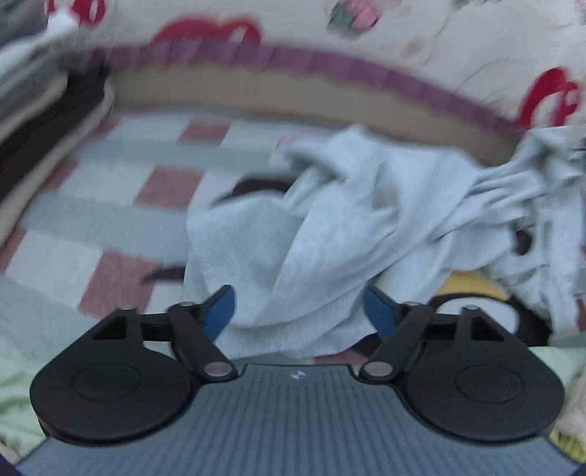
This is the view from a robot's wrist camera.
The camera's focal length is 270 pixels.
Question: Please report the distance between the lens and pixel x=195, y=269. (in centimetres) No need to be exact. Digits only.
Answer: 19

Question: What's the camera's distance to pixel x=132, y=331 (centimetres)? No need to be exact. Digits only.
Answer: 7

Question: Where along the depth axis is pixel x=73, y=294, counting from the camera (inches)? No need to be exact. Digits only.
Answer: 7

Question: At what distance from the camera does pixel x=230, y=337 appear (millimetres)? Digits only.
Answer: 167

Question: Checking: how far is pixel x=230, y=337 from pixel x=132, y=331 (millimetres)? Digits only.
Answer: 98

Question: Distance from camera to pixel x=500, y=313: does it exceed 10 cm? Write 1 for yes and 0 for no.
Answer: 1

